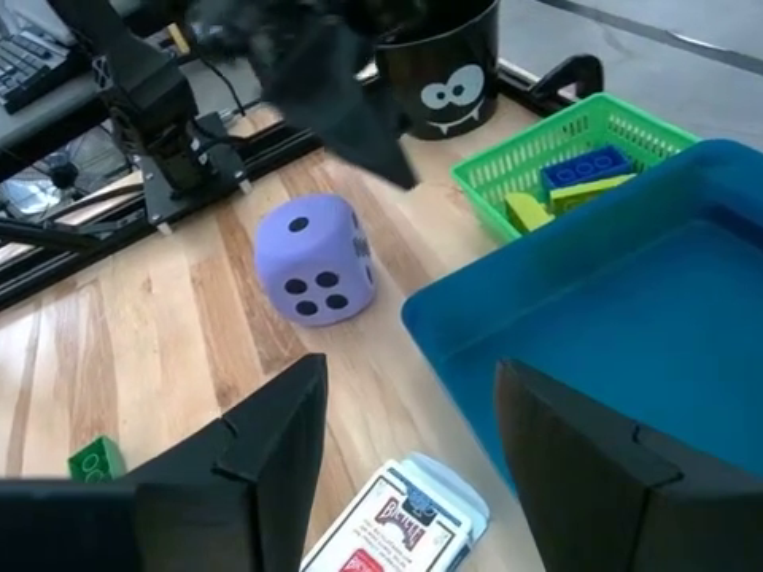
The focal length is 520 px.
the blue brick left or right of hand = right
distance from camera to the blue bin at (x=677, y=299) (cm) = 34.8
forward gap from fingertips along the gripper's axis to the blue brick (cm) = 33.9
the blue brick up/down offset (gripper frame) (cm; count up as positive) = 0.2
claw tip to the purple die distance (cm) = 27.7
the blue bin at (x=677, y=299) L-R distance from jaws (cm; positive means right) = 20.3
